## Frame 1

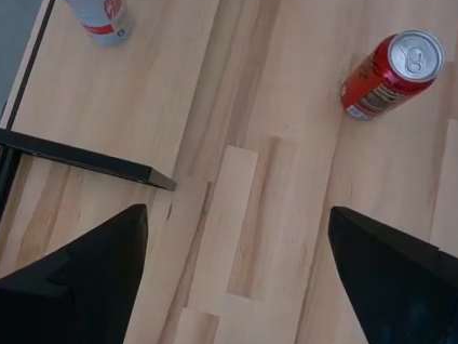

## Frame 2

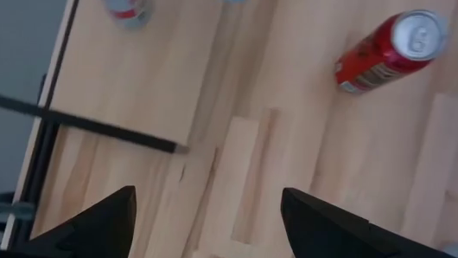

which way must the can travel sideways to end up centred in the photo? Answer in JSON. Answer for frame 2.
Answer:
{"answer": "left"}
